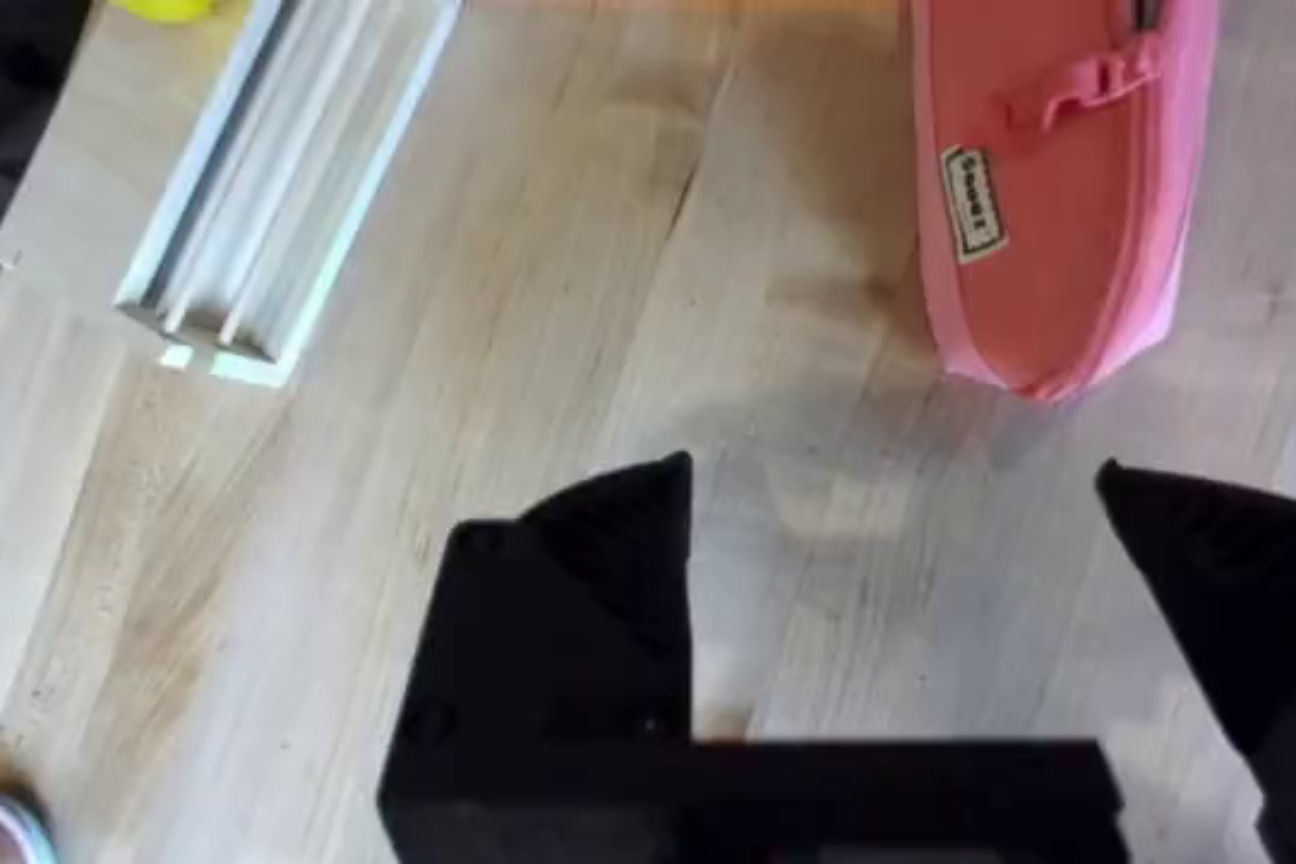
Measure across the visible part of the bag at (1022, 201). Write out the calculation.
Real span ≈ 8.1 cm
Edges: (918, 201), (1191, 201)
Span in the image = 1191 - 918 = 273 px
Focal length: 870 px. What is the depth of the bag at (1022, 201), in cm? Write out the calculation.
Depth = focal length × real span / span in the image = 870 × 8.1 / 273 = 25.8 cm
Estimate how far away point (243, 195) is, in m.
0.35
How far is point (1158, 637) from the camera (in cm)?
29.0
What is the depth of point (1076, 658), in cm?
29.4
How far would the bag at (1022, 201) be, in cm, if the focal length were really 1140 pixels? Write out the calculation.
Depth = focal length × real span / span in the image = 1140 × 8.1 / 273 = 33.8 cm
